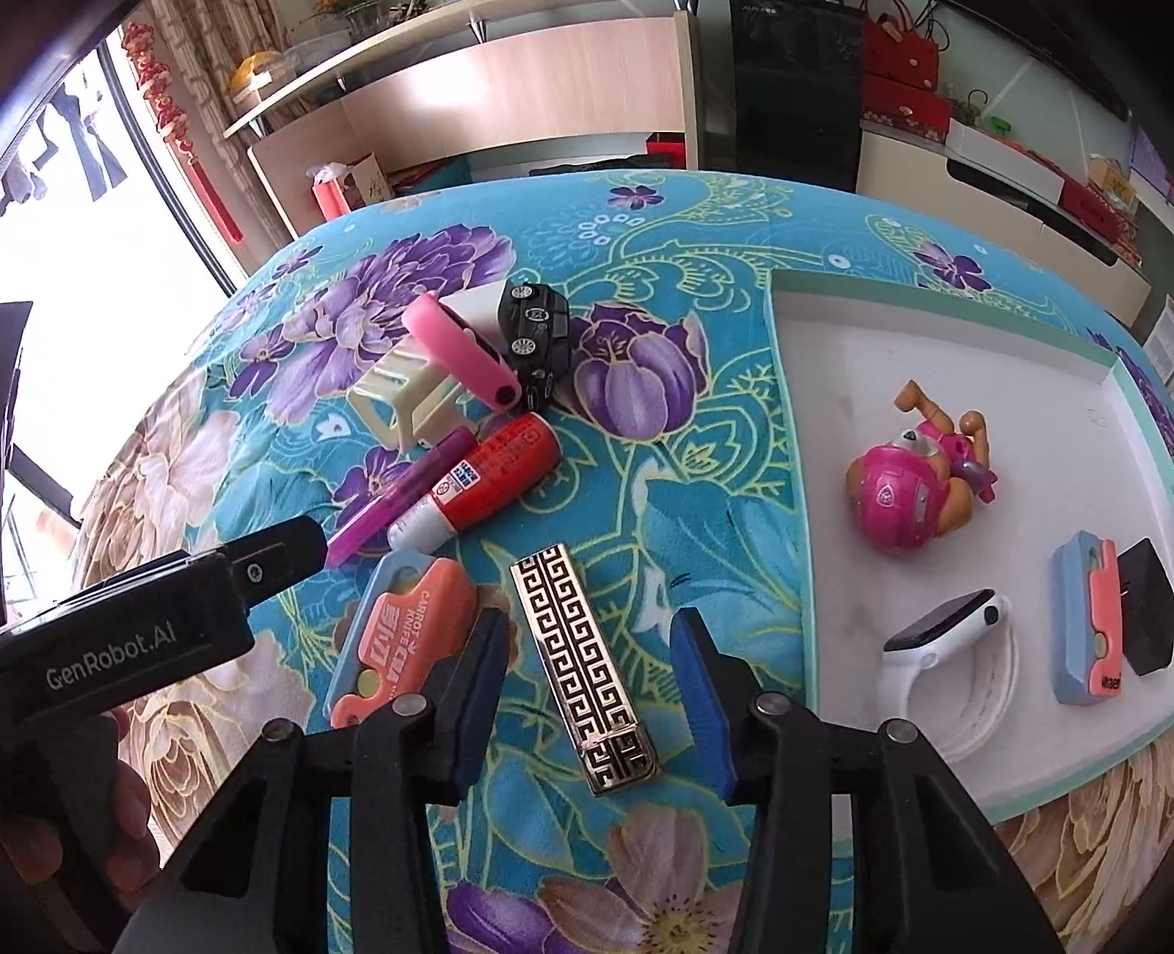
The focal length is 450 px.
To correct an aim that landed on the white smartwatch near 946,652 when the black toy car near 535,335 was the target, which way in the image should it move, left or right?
left
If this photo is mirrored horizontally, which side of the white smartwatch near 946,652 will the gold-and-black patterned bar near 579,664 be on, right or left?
right
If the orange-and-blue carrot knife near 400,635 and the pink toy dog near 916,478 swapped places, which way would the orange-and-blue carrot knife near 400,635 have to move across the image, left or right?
right
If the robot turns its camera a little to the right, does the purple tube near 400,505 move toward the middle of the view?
no
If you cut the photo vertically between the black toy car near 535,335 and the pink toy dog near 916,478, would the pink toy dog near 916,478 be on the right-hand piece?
yes
